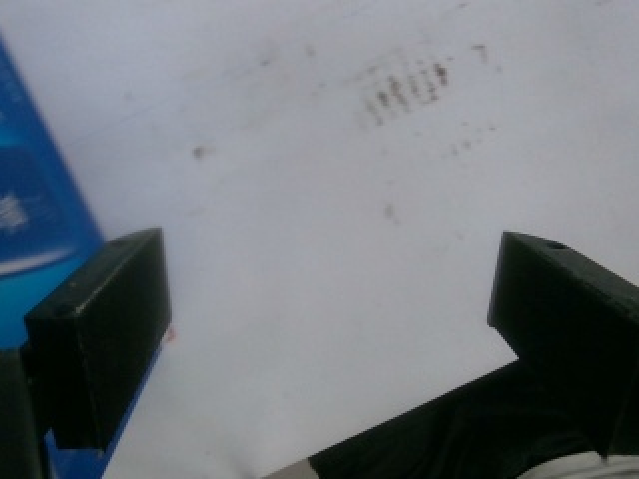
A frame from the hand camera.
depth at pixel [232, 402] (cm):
33
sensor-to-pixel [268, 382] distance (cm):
33
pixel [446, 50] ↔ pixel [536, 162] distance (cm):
11
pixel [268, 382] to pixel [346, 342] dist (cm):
7
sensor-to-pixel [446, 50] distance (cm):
31
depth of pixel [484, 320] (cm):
36
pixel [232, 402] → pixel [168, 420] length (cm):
5
